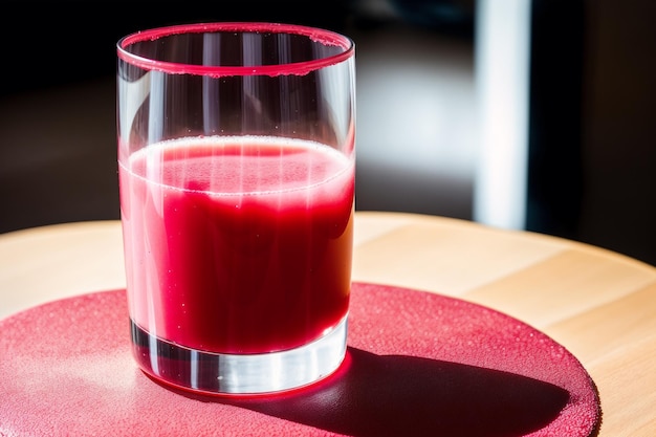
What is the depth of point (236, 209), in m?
0.527
